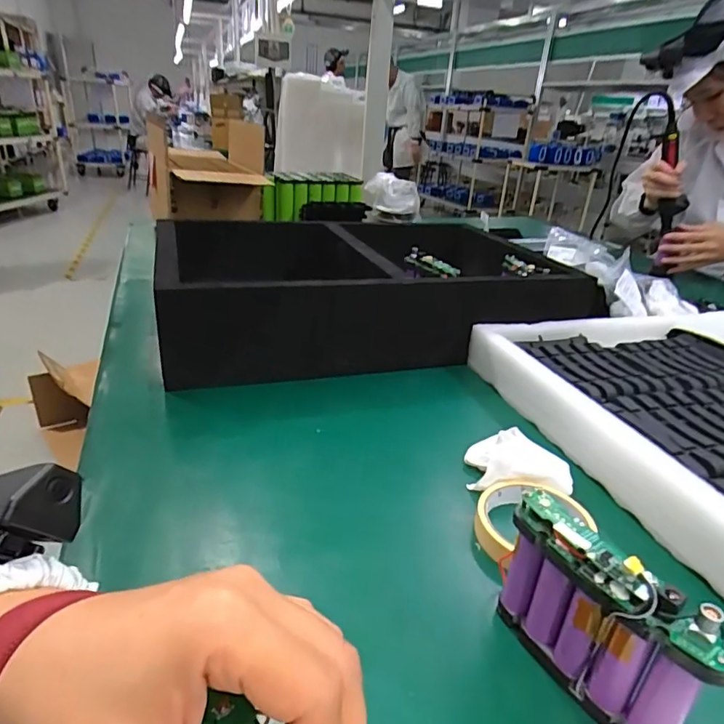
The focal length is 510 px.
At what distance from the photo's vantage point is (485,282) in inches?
24.72

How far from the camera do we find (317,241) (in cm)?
79.3

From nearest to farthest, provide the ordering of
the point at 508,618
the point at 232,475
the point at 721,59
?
the point at 508,618 → the point at 232,475 → the point at 721,59

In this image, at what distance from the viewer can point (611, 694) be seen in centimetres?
26.7

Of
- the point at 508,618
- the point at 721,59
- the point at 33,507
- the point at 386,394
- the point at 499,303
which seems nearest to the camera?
the point at 33,507

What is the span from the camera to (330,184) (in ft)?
3.852

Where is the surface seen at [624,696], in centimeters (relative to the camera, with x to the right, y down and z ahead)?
(13.5, 17.3, 26.2)

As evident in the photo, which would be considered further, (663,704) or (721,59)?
(721,59)

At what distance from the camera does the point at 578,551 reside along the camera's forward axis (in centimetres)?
26.9

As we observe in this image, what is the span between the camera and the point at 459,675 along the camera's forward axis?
301 millimetres

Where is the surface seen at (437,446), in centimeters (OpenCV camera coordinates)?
(7.5, 8.3, 49.9)

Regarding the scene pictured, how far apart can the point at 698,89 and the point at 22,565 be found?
1382 millimetres

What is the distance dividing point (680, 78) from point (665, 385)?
0.884 m

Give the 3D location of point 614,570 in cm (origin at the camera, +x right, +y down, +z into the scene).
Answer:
(12.6, 10.4, 25.4)

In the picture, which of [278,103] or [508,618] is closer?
[508,618]

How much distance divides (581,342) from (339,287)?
32.1 centimetres

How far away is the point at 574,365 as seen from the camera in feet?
1.938

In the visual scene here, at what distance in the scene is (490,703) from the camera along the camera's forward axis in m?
0.285

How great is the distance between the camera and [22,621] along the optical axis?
180 mm

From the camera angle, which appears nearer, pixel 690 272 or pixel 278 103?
pixel 690 272

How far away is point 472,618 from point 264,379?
0.348 meters

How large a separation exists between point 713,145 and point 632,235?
253 millimetres

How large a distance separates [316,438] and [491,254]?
0.558 metres
